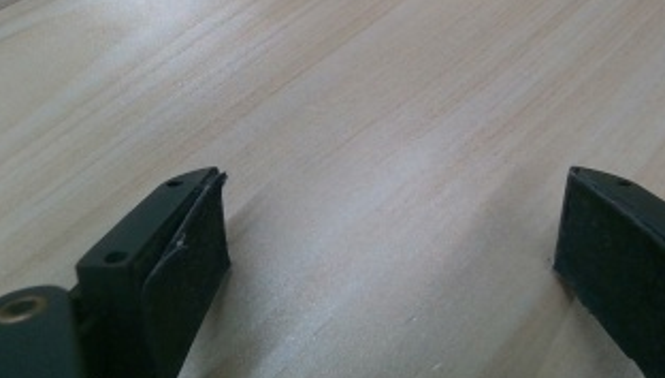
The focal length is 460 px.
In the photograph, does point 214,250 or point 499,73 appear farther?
point 499,73

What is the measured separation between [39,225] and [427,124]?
0.098m

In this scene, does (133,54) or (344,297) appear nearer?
(344,297)

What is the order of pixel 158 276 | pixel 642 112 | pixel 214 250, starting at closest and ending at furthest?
pixel 158 276 < pixel 214 250 < pixel 642 112

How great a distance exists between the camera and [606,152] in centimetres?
11.6

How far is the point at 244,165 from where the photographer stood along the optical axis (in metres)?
0.117

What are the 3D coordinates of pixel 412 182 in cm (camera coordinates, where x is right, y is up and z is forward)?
(2.0, 0.2, 11.3)

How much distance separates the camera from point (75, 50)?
13.6 cm

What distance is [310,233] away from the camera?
0.108 meters

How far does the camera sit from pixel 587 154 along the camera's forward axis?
116mm

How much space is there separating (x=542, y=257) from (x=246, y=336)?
68 millimetres

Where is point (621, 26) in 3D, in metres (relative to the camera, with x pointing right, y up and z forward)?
(0.088, 0.049, 0.135)

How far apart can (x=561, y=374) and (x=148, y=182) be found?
0.102 meters

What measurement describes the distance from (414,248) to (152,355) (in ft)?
0.201

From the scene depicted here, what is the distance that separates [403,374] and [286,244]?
37mm

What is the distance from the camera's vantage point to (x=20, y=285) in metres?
0.105

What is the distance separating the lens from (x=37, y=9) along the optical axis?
0.143 metres

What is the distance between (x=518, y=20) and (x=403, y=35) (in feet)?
0.120

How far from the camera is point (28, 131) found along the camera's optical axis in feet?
0.404

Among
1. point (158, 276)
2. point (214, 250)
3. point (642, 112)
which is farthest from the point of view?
point (642, 112)

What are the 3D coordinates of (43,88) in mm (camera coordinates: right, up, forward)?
(-81, 28, 129)

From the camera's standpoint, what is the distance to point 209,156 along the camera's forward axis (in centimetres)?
11.8
